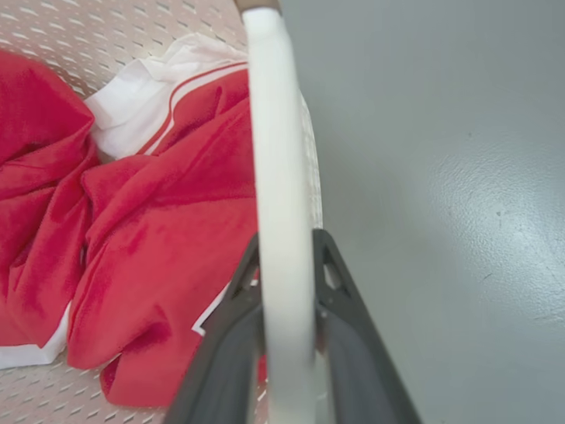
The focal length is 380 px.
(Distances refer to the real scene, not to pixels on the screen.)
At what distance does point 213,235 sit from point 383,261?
0.098 meters

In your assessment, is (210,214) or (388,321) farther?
(388,321)

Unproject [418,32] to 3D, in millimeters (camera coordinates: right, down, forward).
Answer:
(73, -97, 205)

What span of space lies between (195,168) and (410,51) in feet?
0.430

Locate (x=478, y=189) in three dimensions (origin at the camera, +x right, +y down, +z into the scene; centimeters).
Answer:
(10.1, -1.2, 19.9)

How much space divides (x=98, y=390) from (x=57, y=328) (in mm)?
47

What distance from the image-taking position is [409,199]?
0.209 metres

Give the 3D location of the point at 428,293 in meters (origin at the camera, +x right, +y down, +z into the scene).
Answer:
(0.079, 0.044, 0.208)

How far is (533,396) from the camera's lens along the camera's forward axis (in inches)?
7.68

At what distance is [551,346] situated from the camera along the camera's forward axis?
0.192 m

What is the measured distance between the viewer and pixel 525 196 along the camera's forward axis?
7.57 inches

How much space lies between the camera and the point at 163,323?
16.9cm

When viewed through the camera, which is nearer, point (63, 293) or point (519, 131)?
point (519, 131)

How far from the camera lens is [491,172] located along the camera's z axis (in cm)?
19.7

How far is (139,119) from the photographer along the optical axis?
0.736ft

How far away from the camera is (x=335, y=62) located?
21.8 cm

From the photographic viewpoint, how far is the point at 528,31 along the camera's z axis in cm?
18.9

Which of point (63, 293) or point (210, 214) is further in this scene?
point (63, 293)

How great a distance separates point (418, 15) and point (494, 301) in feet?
0.515

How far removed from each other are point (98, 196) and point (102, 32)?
0.090m

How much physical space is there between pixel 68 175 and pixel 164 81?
0.264ft
